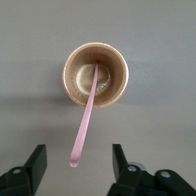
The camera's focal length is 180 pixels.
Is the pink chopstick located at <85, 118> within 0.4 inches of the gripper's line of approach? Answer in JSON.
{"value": false}
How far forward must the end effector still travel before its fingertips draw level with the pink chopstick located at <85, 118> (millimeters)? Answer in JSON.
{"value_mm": 31}
